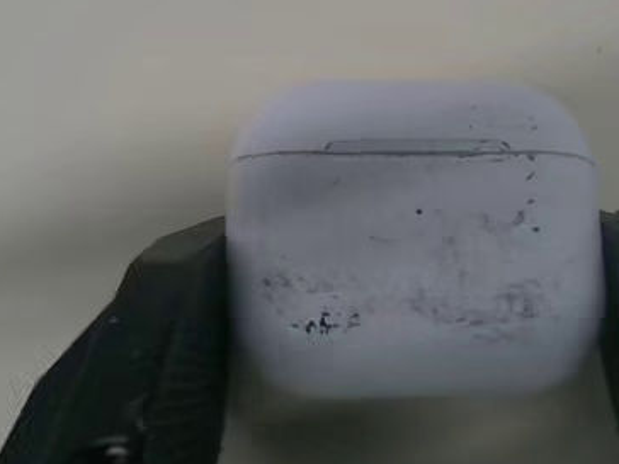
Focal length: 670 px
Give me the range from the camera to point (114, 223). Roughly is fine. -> ~11 cm
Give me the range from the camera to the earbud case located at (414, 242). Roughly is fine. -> ~8 cm
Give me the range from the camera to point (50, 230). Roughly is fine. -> ~11 cm
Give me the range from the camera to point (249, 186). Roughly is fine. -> ~8 cm
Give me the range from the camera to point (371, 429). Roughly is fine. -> ~10 cm
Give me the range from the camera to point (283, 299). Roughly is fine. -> ~8 cm
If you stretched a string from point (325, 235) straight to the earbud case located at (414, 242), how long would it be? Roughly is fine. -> ~1 cm
